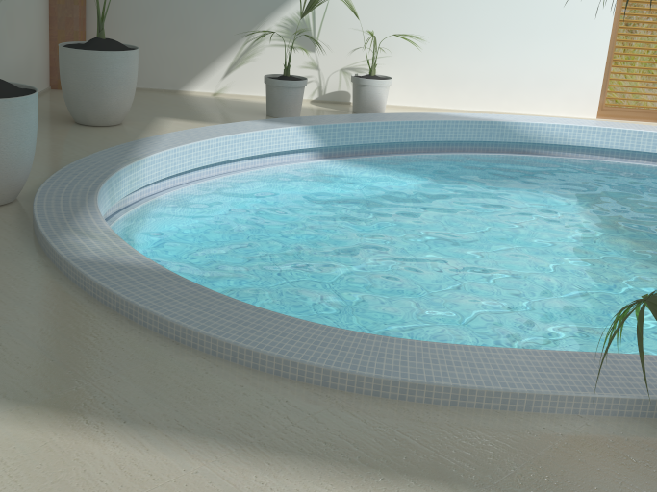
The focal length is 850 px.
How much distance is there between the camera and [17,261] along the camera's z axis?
3984 millimetres

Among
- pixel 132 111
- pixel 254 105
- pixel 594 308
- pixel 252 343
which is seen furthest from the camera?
pixel 254 105

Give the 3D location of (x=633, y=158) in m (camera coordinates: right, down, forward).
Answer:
(2.98, -0.87, 8.55)

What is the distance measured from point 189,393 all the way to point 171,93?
6.29 m

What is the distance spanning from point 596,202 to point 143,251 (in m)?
3.79

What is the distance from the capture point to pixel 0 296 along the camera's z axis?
11.8 ft

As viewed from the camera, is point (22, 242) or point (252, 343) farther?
point (22, 242)

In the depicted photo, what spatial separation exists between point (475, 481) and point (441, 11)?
6854mm

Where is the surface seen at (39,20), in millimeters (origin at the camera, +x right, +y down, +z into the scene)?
(-2776, -2169, 7958)

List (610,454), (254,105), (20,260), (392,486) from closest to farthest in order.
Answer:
(392,486), (610,454), (20,260), (254,105)

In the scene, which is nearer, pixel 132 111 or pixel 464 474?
pixel 464 474

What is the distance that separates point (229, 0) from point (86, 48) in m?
2.26

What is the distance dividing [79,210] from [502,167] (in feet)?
14.6

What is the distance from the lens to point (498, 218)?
6.28 m

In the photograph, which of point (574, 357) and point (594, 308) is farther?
point (594, 308)

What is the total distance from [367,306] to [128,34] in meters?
5.34

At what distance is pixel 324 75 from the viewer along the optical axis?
888 cm

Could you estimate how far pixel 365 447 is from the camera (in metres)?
2.77

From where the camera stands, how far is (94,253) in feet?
13.0

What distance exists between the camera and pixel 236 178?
266 inches

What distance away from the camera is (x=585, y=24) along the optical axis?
8810 millimetres

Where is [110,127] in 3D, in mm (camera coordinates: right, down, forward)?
(-1823, -990, 6987)

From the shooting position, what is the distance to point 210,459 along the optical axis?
261 centimetres
